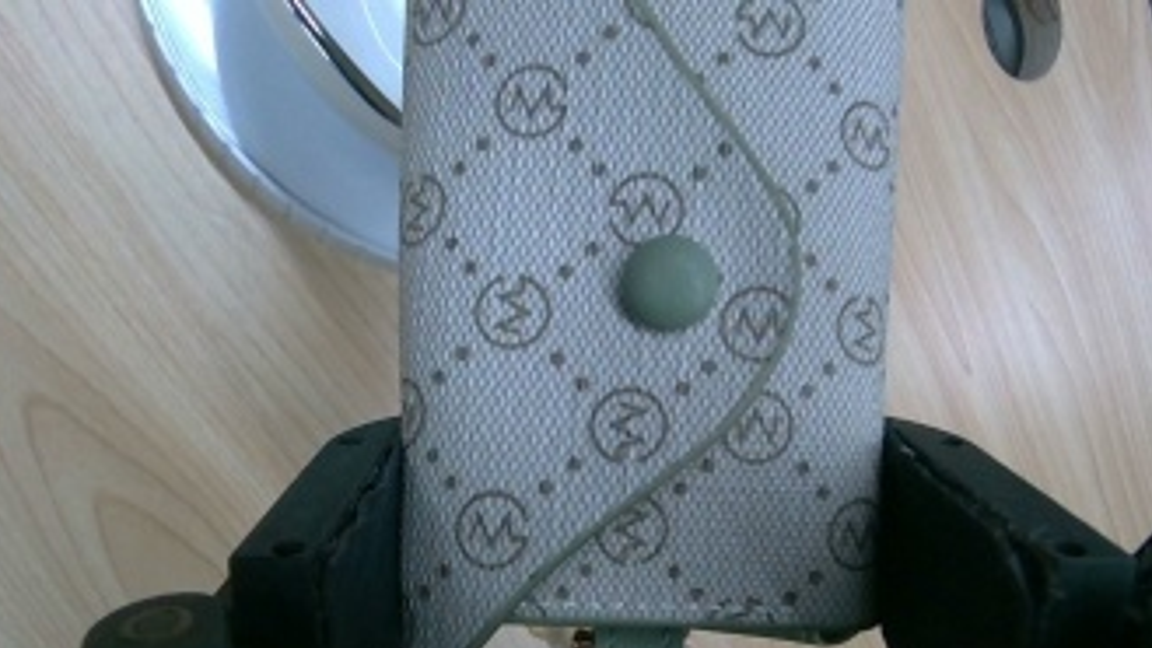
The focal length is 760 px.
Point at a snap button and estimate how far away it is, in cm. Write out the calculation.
Pixel: (670, 285)
Opposite edges: (618, 283), (719, 283)
Apparent size = 719 - 618 = 101 px
Actual size: about 1.1 cm
Depth = focal length * actual size / apparent size = 760 * 1.1 / 101 = 8.3 cm
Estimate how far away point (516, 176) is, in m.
0.08
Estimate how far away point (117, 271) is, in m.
0.19
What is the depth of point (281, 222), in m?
0.20
